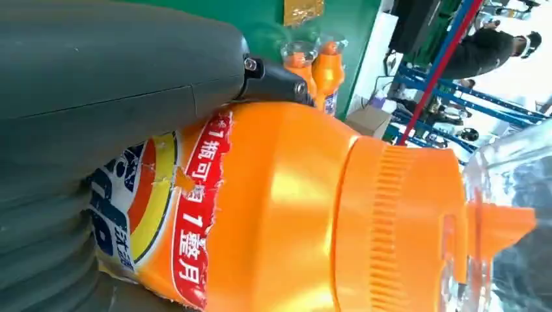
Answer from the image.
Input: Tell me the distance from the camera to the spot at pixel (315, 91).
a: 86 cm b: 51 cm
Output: b
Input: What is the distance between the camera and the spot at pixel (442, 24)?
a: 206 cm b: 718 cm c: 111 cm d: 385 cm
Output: a
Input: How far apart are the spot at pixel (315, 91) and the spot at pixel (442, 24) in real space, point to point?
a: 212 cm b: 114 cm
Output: a
